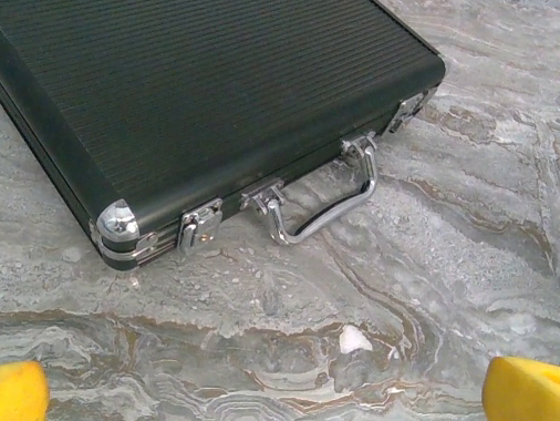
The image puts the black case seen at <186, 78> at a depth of 26.4 cm.
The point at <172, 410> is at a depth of 22.2 cm.
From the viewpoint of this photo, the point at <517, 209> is 37.6 cm away.
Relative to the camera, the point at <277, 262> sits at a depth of 28.7 cm.
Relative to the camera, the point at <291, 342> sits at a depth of 26.0 cm.
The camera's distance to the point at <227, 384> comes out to 23.7 cm.
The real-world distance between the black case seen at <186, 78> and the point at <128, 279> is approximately 12.7 cm.
